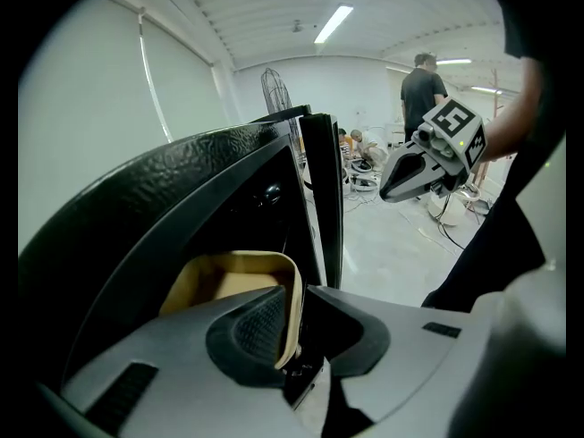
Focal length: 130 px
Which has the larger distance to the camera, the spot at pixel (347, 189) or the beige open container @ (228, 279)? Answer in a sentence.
When the spot at pixel (347, 189) and the beige open container @ (228, 279) are compared by camera distance, the farther is the spot at pixel (347, 189).

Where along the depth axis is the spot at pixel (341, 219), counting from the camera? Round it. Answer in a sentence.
Along the camera's viewing axis, the spot at pixel (341, 219) is 30 centimeters out.

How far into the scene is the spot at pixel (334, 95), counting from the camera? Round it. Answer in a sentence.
The z-distance from the camera to the spot at pixel (334, 95) is 272 centimeters.

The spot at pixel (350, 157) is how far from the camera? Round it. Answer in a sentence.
The camera sees the spot at pixel (350, 157) at a depth of 287 centimeters.

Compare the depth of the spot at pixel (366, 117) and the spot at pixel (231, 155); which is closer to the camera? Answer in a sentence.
Comparing the spot at pixel (366, 117) with the spot at pixel (231, 155), the nearer to the camera is the spot at pixel (231, 155).

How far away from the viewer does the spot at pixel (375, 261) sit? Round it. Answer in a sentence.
The spot at pixel (375, 261) is at a depth of 104 centimeters.

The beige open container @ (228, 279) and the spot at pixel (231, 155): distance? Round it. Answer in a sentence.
Measured in 3D, the distance from the beige open container @ (228, 279) to the spot at pixel (231, 155) is 15 centimeters.

